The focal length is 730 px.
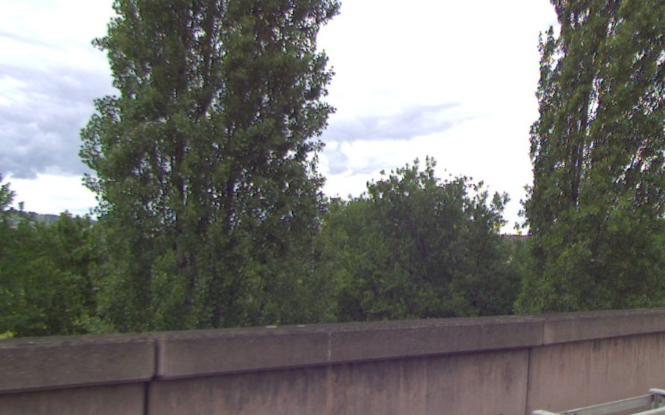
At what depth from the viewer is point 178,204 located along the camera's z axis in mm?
12724

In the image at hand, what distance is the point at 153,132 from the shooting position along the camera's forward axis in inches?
519

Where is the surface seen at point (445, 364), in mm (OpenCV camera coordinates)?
(763, 1016, 4793)

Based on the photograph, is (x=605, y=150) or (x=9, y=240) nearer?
(x=605, y=150)

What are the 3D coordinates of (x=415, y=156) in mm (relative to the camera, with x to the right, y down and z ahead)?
(4280, -2479, 37122)

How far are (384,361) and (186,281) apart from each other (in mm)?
10824

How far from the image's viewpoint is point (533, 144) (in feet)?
70.8

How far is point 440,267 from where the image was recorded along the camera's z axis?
1461 inches

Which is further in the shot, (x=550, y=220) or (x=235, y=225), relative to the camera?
(x=550, y=220)

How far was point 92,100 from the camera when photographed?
14.1 m

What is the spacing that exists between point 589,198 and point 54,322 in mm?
16788

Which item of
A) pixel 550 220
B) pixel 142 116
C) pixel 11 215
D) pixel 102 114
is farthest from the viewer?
pixel 11 215

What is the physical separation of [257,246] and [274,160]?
229cm

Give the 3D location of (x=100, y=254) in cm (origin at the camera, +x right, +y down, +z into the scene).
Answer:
(-432, 87, 1407)

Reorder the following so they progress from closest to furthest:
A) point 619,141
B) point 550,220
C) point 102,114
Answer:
point 102,114 → point 619,141 → point 550,220

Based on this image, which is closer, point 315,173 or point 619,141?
point 315,173

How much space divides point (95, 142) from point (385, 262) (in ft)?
67.9

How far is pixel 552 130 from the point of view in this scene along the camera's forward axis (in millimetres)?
21080

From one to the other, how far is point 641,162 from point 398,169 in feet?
59.3

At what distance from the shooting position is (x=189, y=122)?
12.9 metres

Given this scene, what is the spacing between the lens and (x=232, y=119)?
1359cm

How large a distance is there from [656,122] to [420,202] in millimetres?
16860

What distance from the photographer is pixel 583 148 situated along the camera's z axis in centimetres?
2100
